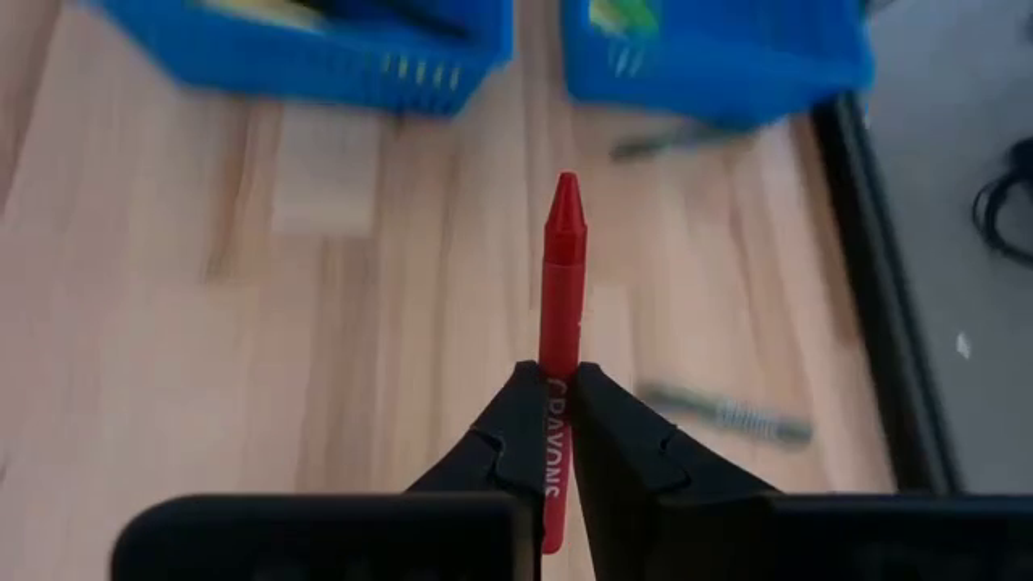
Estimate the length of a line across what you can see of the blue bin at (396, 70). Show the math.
True size ≈ 13.9 cm
Edge pixels: (155, 58), (507, 58)
Size in pixels = 507 - 155 = 352 px
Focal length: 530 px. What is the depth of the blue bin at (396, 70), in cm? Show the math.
Depth = focal length · true size / size in pixels = 530 · 13.9 / 352 = 20.9 cm
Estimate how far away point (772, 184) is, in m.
0.291
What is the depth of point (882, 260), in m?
0.271
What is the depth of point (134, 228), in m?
0.205
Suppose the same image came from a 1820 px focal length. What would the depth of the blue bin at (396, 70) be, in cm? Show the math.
Depth = focal length · true size / size in pixels = 1820 · 13.9 / 352 = 71.9 cm
